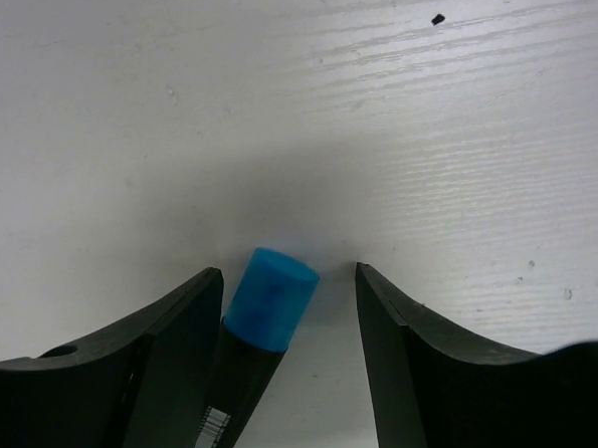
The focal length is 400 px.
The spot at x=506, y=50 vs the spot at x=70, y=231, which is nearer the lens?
spot at x=506, y=50
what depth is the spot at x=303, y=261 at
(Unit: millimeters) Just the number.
155
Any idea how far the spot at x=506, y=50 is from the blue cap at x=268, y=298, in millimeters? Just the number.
117
